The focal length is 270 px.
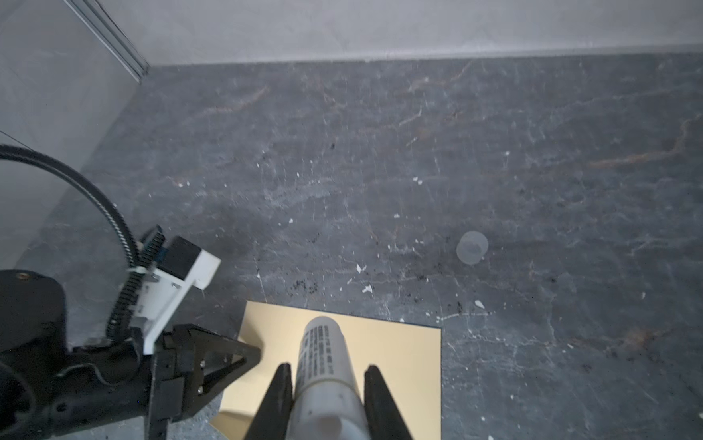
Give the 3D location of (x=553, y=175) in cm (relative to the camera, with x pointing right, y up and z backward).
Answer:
(22.4, 4.6, -32.0)

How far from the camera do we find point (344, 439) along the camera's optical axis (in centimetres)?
6.1

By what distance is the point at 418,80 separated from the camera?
0.419 metres

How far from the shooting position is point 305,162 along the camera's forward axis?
0.391m

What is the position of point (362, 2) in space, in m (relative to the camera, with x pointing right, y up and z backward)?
(0.015, 0.310, -0.418)

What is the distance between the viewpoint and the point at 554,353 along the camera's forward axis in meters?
0.251

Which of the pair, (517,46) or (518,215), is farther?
(517,46)

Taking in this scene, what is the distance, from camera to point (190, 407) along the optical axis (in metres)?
0.220

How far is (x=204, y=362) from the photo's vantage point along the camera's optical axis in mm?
235

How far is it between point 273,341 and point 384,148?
26.9cm

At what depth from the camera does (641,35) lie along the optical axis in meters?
0.383

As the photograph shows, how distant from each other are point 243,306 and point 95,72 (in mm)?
645

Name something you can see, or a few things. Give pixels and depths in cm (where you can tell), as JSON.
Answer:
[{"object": "white glue stick", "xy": [320, 337]}, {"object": "translucent cap", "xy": [471, 247], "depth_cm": 30.1}]

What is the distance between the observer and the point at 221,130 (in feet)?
1.499

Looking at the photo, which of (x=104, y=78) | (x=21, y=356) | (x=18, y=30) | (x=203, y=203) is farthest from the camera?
(x=104, y=78)

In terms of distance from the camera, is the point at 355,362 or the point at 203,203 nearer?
the point at 355,362

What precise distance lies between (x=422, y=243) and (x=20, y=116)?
74.3cm

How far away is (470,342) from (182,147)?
1.681 ft
